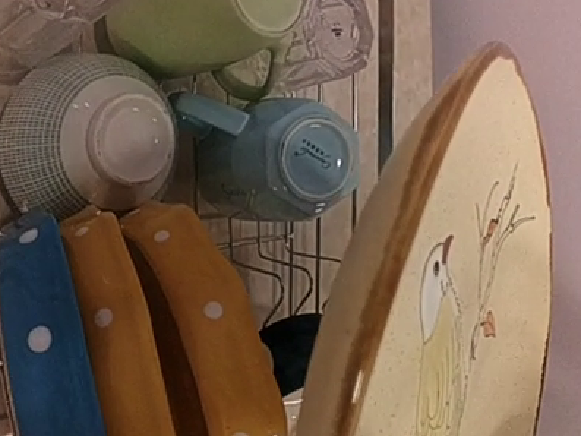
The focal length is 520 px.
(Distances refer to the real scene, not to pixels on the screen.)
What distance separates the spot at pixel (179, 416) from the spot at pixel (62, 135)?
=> 146 millimeters
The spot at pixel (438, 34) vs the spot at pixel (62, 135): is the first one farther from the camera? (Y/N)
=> Y
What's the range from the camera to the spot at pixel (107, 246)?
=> 182 millimeters
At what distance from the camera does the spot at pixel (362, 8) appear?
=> 333 millimeters
